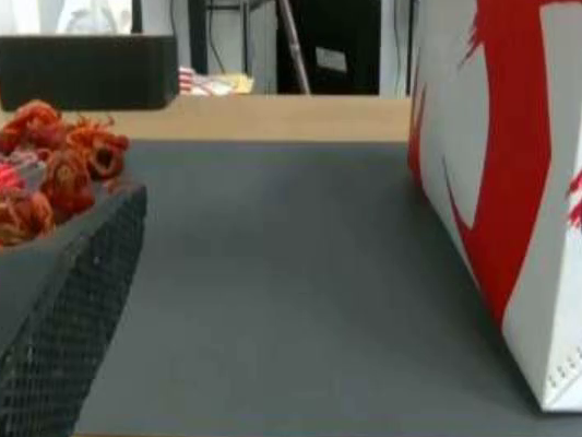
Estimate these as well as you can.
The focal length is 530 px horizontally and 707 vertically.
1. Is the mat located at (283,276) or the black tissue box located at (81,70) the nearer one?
The mat
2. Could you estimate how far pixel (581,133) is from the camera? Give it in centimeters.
Approx. 19.8 cm
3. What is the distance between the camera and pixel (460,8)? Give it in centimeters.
Approx. 30.5 cm
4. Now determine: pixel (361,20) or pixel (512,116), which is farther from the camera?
Pixel (361,20)
